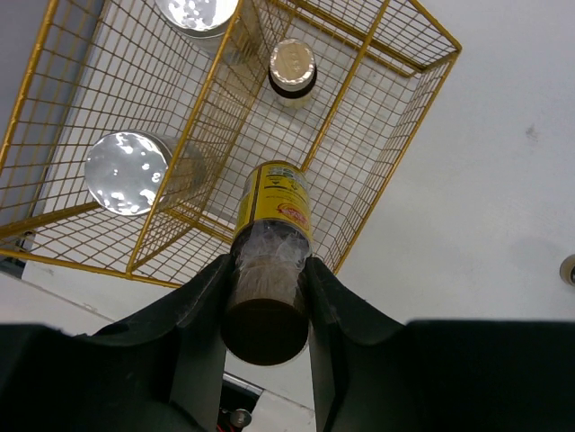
<question>At what distance from the camera does pixel [437, 265] appear?</question>
<answer>Approximately 17.0 in.</answer>
<question>At what distance from the camera does the slim yellow-labelled bottle at pixel [273, 202] appear?</question>
<answer>Approximately 6.5 in.</answer>
<question>At what distance from the camera does pixel [464, 139] appear?</question>
<answer>Approximately 15.8 in.</answer>
<question>At what distance from the camera does pixel [226, 51] appear?</question>
<answer>Approximately 9.0 in.</answer>
<question>At what distance from the camera does pixel [359, 158] appear?</question>
<answer>Approximately 16.1 in.</answer>
